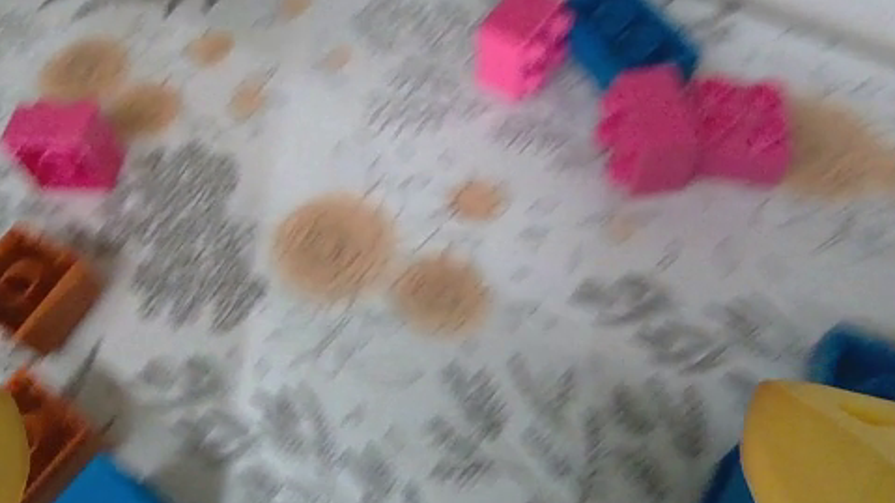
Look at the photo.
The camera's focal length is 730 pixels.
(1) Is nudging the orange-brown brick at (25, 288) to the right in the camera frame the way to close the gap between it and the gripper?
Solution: yes
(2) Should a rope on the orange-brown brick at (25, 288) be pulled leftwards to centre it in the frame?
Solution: no
